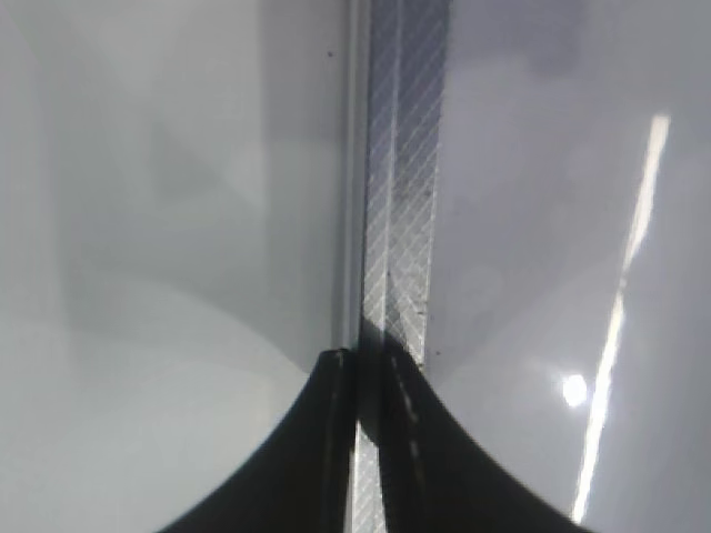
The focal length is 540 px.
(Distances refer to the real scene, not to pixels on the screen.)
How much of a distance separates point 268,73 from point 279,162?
0.017 m

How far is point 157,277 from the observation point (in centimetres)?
11.4

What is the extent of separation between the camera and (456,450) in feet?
0.260

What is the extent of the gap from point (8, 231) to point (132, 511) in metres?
0.073

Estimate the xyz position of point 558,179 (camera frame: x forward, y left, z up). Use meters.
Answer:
(0.128, -0.047, 0.016)

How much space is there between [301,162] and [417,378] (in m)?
0.049

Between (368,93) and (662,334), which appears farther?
(662,334)

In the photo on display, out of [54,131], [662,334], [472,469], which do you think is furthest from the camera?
[662,334]

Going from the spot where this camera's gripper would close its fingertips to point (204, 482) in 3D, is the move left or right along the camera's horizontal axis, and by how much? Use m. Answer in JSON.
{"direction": "left", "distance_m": 0.040}

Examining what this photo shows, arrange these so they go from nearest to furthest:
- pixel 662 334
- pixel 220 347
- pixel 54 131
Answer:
pixel 54 131 → pixel 220 347 → pixel 662 334

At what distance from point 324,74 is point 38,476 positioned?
0.352 ft

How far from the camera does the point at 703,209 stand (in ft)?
0.468

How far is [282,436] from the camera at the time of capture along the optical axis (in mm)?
83

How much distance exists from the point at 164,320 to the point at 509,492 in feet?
0.259

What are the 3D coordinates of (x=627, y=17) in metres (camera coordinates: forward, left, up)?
(0.120, -0.059, 0.050)

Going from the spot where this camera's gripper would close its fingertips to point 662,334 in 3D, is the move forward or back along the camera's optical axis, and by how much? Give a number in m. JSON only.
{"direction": "forward", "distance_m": 0.033}

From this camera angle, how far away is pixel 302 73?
0.108m

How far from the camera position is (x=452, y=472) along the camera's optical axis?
7.3 cm

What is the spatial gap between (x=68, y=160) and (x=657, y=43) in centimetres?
12.6

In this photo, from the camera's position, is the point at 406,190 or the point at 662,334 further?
the point at 662,334

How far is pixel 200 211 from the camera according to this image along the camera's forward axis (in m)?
0.112

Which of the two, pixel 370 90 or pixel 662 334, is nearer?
pixel 370 90

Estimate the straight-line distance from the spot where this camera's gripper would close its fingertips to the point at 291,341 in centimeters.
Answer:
2.1

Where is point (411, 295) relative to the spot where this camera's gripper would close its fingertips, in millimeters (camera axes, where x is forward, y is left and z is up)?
(-10, -9, 22)

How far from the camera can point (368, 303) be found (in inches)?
4.22

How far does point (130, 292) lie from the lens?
0.114 metres

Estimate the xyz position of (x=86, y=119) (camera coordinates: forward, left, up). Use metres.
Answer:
(0.101, 0.050, 0.024)
